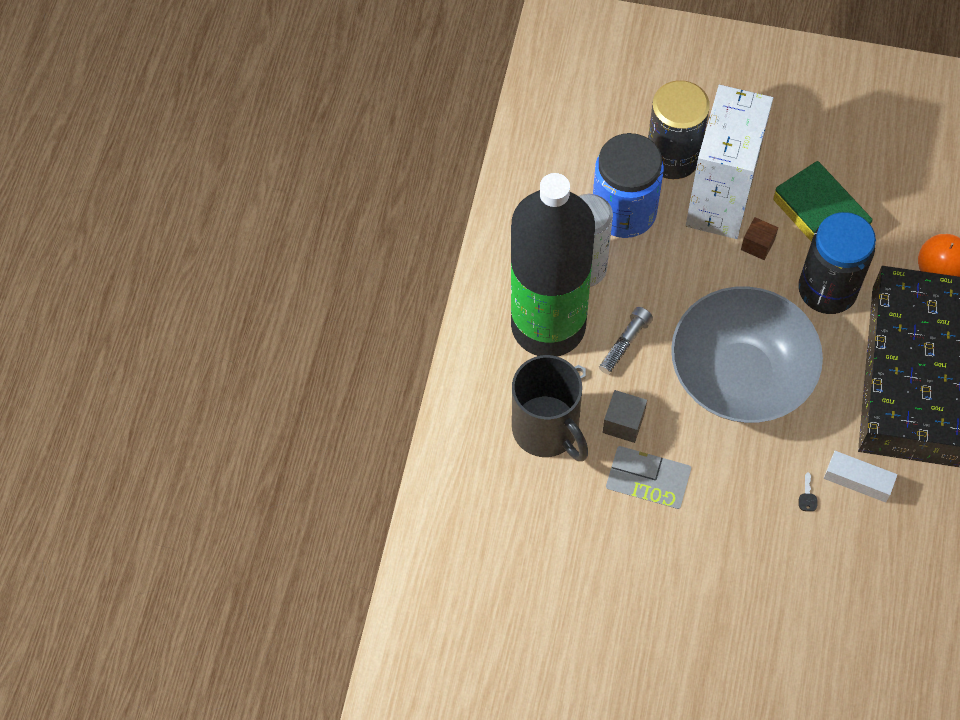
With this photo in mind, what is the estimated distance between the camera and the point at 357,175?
302.7 cm

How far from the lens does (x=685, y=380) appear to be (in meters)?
1.942

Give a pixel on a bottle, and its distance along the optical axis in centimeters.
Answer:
(551, 268), 179.4 centimeters

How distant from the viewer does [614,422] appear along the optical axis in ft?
6.278

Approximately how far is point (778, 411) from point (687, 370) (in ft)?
0.370

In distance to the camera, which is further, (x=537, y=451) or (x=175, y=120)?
(x=175, y=120)

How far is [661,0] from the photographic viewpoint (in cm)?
317.7

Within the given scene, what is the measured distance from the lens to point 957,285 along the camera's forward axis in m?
1.958

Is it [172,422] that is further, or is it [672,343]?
[172,422]

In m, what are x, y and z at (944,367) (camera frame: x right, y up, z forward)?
(0.517, -0.008, 1.915)

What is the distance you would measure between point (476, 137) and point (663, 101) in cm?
108.9

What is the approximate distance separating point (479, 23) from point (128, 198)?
71.6 cm

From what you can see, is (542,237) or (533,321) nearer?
(542,237)

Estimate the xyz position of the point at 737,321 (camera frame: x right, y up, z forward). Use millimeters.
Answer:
(298, 45, 1992)

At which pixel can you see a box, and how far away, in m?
(728, 161), 1.918 m

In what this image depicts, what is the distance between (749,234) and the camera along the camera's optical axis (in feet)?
6.630

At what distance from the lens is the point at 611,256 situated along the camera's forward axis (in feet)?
6.714

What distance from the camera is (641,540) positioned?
1895 millimetres

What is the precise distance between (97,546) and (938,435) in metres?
1.421
